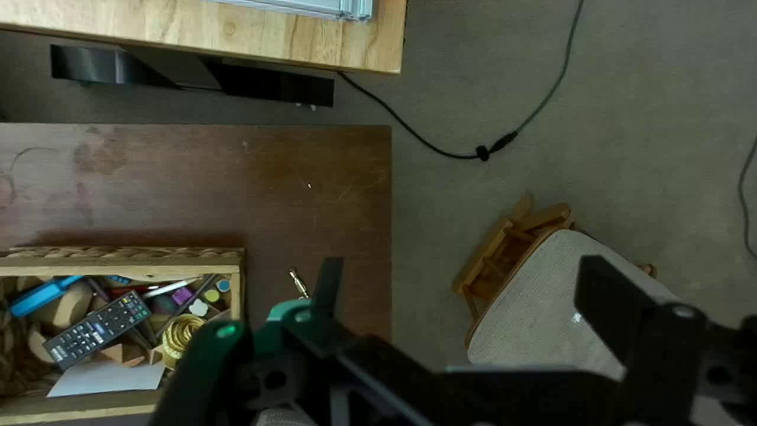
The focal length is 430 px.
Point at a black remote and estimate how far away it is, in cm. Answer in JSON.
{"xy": [97, 328], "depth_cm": 62.2}
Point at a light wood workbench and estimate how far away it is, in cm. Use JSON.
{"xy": [265, 36], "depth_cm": 45.0}
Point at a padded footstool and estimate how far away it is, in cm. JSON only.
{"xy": [532, 301], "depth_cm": 102.9}
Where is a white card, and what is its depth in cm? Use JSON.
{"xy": [109, 378], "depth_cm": 61.4}
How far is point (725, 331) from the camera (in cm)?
11.8
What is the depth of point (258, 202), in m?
0.659
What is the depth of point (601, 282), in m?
0.143
